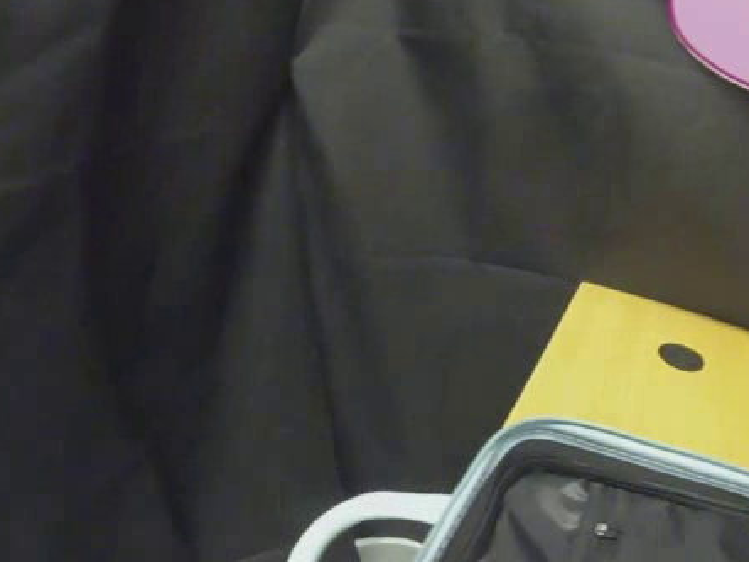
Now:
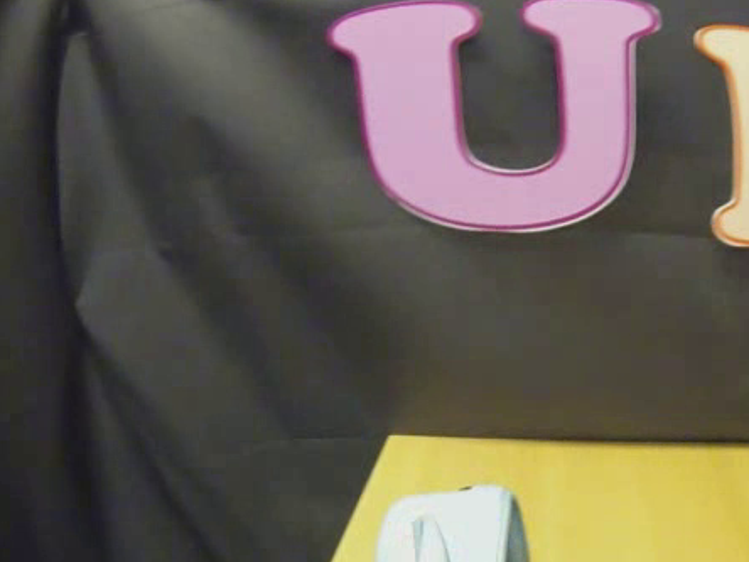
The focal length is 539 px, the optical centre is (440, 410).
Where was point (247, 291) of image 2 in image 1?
[495, 91]
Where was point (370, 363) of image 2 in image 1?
[603, 199]
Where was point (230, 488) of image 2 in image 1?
[384, 308]
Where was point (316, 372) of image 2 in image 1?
[538, 195]
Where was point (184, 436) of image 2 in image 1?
[359, 234]
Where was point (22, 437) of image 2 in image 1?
[183, 176]
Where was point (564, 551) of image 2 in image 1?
out of view
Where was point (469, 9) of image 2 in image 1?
out of view
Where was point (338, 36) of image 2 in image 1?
out of view
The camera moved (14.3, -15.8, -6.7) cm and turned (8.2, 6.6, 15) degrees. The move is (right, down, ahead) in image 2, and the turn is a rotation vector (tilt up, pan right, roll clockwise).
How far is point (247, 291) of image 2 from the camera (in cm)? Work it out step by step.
Match in image 1: (495, 91)
Lens distortion: too large to triangulate
Depth ≈ 62.5 cm
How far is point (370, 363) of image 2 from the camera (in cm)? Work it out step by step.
Match in image 1: (603, 199)
Lens distortion: too large to triangulate
Depth ≈ 68.1 cm
